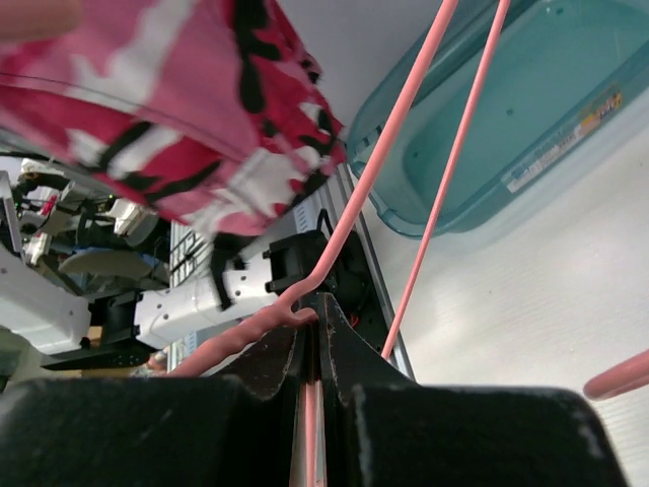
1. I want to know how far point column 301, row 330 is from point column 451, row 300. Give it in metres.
0.390 meters
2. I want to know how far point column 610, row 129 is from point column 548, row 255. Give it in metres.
0.139 meters
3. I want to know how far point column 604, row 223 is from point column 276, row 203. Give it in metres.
0.310 meters
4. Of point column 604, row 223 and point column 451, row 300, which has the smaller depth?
point column 604, row 223
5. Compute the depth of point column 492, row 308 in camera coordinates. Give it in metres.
0.424 meters
